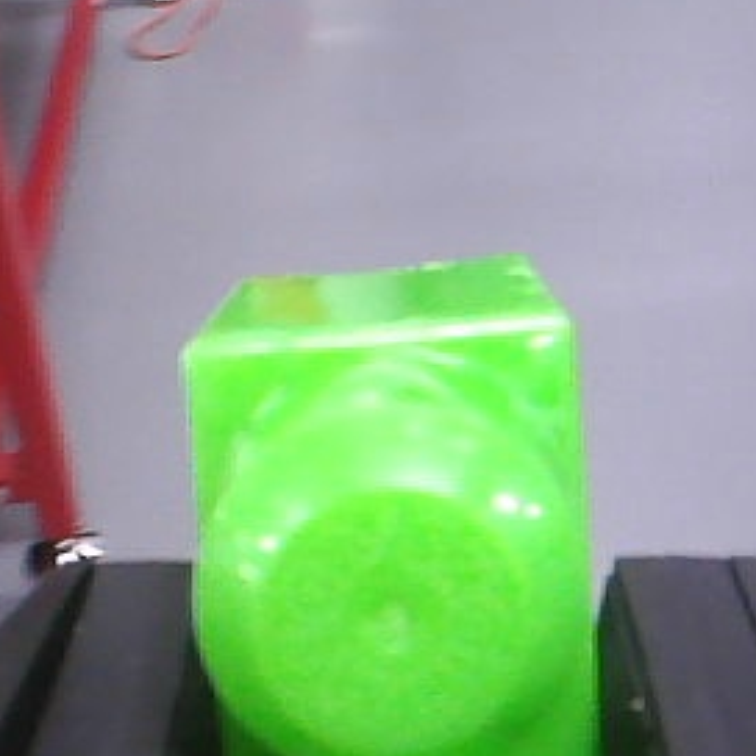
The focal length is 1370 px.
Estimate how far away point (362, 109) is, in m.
2.277
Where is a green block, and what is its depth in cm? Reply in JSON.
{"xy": [379, 429], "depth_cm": 10.0}
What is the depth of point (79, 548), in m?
1.478
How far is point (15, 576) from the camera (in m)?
1.509
